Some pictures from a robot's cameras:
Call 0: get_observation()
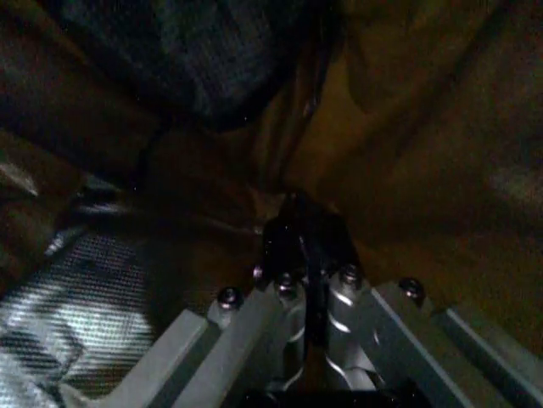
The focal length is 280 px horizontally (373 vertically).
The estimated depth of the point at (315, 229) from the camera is 0.117 m.
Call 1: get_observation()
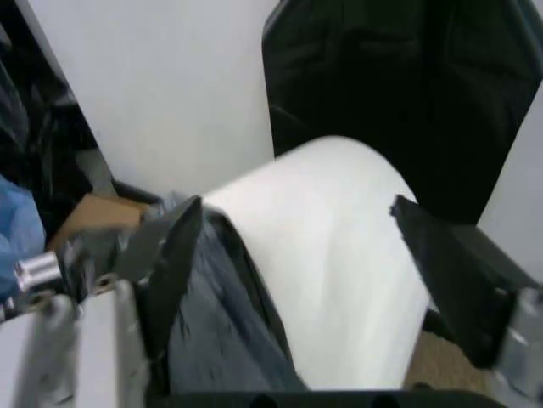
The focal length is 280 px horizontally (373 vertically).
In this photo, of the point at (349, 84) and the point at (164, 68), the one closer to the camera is the point at (349, 84).
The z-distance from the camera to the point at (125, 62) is 0.566 m.
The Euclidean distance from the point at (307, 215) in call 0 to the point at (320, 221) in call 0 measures 0.006 m.
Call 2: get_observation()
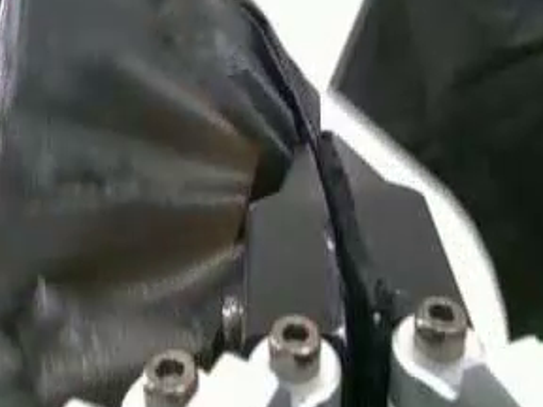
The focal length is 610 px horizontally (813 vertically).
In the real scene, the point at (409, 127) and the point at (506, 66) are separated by 0.066 m, point to point.
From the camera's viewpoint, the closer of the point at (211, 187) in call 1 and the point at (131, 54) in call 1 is the point at (131, 54) in call 1.
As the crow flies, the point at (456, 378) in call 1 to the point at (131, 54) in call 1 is 0.785 m.
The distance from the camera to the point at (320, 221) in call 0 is 0.122 m.
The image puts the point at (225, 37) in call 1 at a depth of 0.432 m.
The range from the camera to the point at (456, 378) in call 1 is 0.510 m.
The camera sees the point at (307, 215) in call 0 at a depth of 0.125 m.
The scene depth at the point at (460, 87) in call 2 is 0.394 m.
